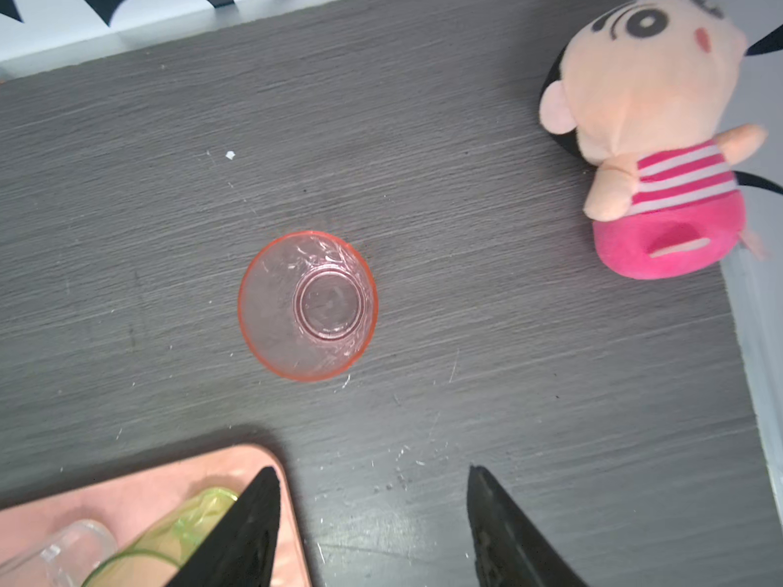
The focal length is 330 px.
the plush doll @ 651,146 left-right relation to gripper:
Right.
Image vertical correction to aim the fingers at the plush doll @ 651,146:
Up.
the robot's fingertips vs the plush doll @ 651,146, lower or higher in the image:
Lower.
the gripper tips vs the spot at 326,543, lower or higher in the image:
Higher.
